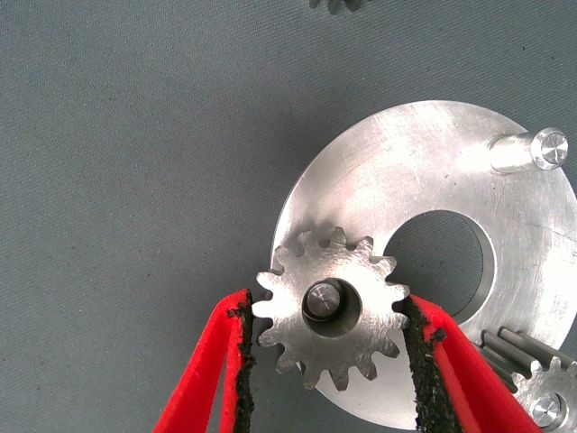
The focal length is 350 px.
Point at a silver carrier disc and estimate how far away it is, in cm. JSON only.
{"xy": [417, 158], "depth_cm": 13.5}
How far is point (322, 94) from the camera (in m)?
0.14
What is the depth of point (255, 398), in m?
0.14
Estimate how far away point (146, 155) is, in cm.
12.9
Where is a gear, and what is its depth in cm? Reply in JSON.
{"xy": [329, 308], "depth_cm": 10.2}
